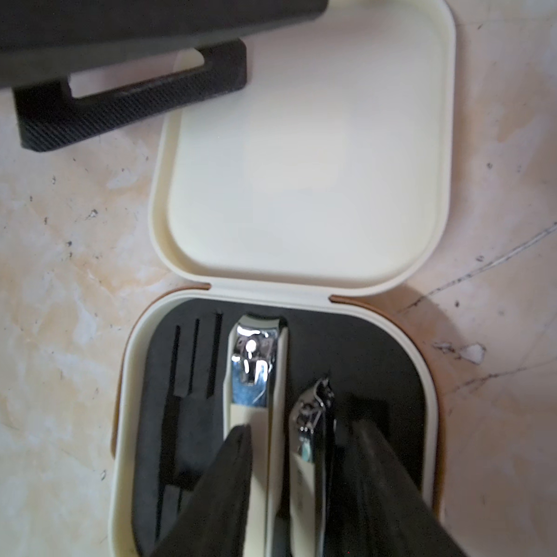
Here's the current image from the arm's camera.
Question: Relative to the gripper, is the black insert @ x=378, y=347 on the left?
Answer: no

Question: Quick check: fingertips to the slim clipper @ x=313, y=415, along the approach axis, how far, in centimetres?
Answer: 0.8 centimetres

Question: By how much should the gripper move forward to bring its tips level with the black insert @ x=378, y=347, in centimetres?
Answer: 1.6 centimetres

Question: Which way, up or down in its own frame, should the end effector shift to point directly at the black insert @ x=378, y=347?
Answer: up

